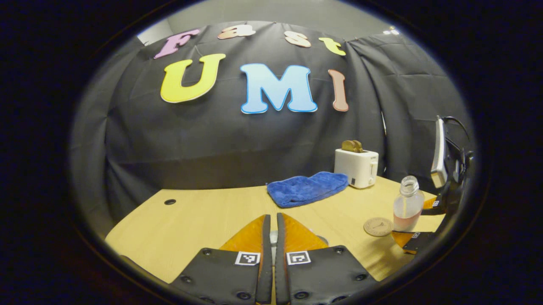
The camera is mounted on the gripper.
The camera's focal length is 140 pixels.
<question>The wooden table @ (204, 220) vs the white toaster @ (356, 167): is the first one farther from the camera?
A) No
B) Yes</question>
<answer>A)</answer>
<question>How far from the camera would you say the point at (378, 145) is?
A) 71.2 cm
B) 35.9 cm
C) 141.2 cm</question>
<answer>A)</answer>
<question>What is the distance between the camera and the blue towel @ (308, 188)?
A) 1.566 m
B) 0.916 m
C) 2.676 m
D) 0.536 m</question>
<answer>D)</answer>
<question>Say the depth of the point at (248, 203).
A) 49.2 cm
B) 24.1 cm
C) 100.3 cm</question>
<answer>A)</answer>
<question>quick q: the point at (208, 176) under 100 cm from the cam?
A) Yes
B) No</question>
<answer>A)</answer>
